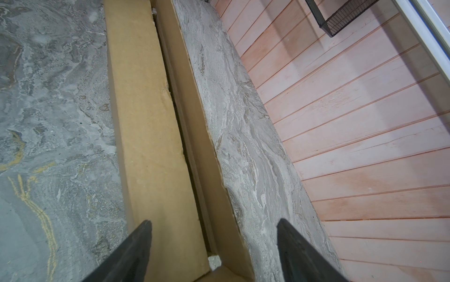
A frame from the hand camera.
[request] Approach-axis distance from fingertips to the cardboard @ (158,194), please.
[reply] approximately 30 mm
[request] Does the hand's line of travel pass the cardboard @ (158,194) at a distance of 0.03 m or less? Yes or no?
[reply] no
